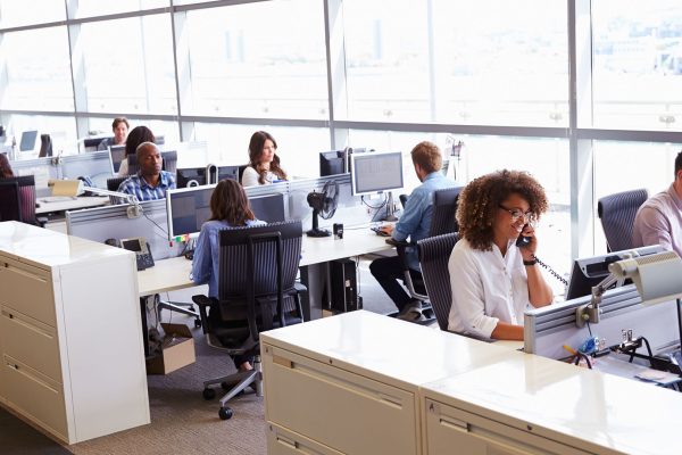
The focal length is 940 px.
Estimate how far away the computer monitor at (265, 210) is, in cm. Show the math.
Edge pixels: (250, 207), (285, 207)
Real size ~ 21.2 cm
Size in pixels = 285 - 250 = 35 px
Distance from the camera = focal length * real size / size in pixels = 940 * 21.2 / 35 = 569.4 cm
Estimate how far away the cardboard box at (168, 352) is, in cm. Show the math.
Edge pixels: (166, 322), (166, 374)
Real size ~ 29.2 cm
Size in pixels = 374 - 322 = 52 px
Distance from the camera = focal length * real size / size in pixels = 940 * 29.2 / 52 = 527.8 cm
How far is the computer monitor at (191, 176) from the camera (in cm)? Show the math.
Edge pixels: (176, 178), (207, 176)
Real size ~ 22.9 cm
Size in pixels = sqrt((207 - 176)**2 + (178 - 176)**2) = 31 px
Distance from the camera = focal length * real size / size in pixels = 940 * 22.9 / 31 = 694.4 cm
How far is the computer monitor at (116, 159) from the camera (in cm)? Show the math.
Edge pixels: (111, 146), (118, 172)
Real size ~ 26.1 cm
Size in pixels = sqrt((118 - 111)**2 + (172 - 146)**2) = 27 px
Distance from the camera = focal length * real size / size in pixels = 940 * 26.1 / 27 = 908.7 cm
